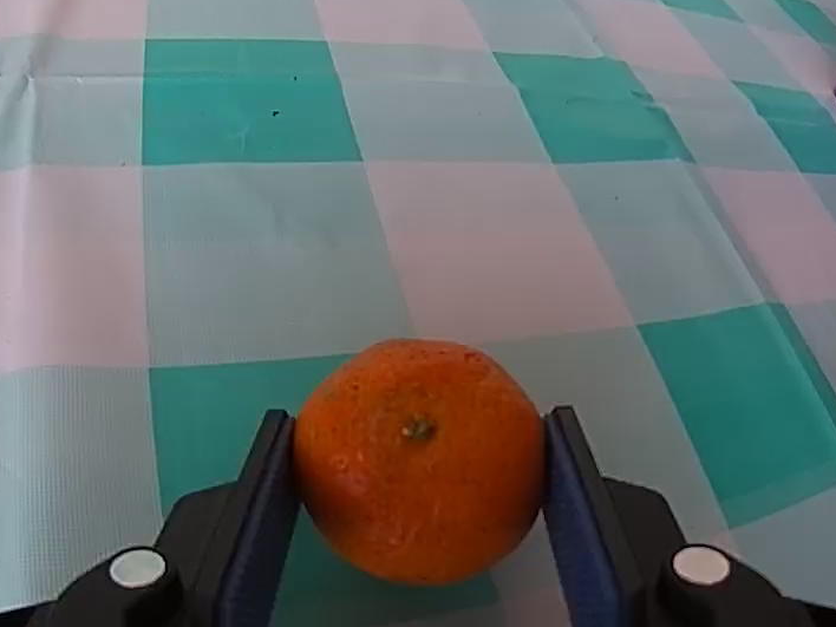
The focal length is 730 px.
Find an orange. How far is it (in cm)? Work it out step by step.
Pixel: (423, 443)
Edges: (294, 462), (542, 462)
Size in pixels = 542 - 294 = 248 px
Physical size ≈ 3.8 cm
Distance from the camera = focal length · physical size / size in pixels = 730 · 3.8 / 248 = 11.2 cm
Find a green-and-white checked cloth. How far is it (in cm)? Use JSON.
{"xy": [28, 17], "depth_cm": 19.3}
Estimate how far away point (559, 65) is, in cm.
24.5
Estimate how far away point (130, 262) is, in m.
0.147
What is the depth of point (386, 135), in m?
0.196
